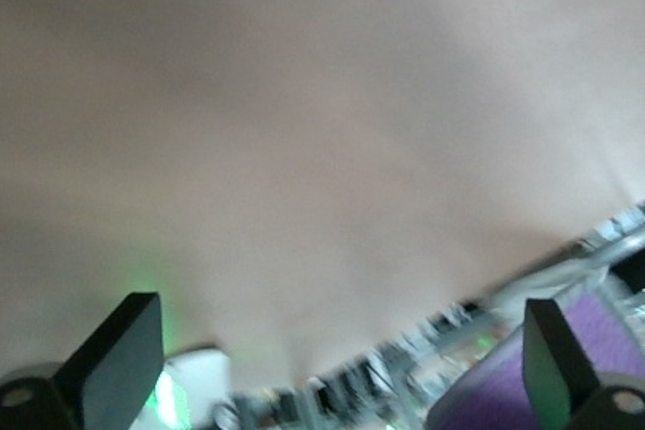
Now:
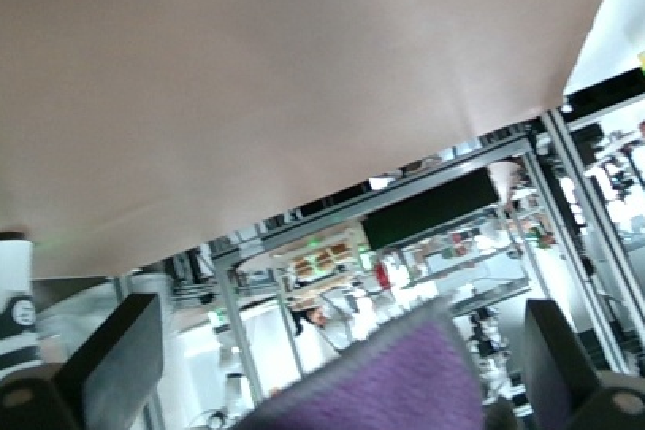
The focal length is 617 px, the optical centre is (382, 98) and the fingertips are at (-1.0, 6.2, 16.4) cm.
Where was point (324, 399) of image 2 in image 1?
[509, 368]
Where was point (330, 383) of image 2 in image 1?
[514, 352]
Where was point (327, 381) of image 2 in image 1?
[513, 350]
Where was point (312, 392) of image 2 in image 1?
[501, 362]
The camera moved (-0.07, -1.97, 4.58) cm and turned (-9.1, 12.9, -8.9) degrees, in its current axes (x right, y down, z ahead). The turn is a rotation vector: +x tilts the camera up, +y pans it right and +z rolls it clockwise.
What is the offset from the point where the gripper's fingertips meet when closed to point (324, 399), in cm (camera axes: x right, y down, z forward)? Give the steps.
Match in image 1: (509, 368)
Lens distortion: small
With the camera's turn undone = (509, 368) rotated by (9.1, -12.9, 8.9) degrees = (333, 260)
Parallax in y = 260 - 399 = -139 px
Pixels from centre = 260 - 98 = 162 px
Depth = (focal length * move down - pixels from centre * move ahead) / parallax = (617 * (-1.97) - 162 * 4.58) / (-139) = (-1215.49 - 741.96) / (-139) = -1957.45 / (-139) = 14.1 cm
Right of the camera = (x - centre x) * depth / focal length = (324 - 382) * 14.1 / 617 = -1.3 cm
Down from the camera = (y - centre y) * depth / focal length = (399 - 98) * 14.1 / 617 = 6.9 cm
From the fingertips = (right, down, depth) - fingertips = (-1.3, 6.9, 14.1) - (-1.0, 6.2, 16.4) = (-0.3, 0.7, -2.3) cm
Is that point where the fingertips would close? yes
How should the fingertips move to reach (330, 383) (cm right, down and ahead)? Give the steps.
Match in image 1: (514, 352)
Lens distortion: small
With the camera's turn undone = (514, 352) rotated by (9.1, -12.9, 8.9) degrees = (340, 246)
Parallax in y = 246 - 383 = -137 px
Pixels from centre = 246 - 98 = 148 px
Depth = (focal length * move down - pixels from centre * move ahead) / parallax = (617 * (-1.97) - 148 * 4.58) / (-137) = (-1215.49 - 677.84) / (-137) = -1893.33 / (-137) = 13.8 cm
Right of the camera = (x - centre x) * depth / focal length = (330 - 382) * 13.8 / 617 = -1.2 cm
Down from the camera = (y - centre y) * depth / focal length = (383 - 98) * 13.8 / 617 = 6.4 cm
From the fingertips = (right, down, depth) - fingertips = (-1.2, 6.4, 13.8) - (-1.0, 6.2, 16.4) = (-0.2, 0.2, -2.6) cm
Is that point where the fingertips would close? maybe
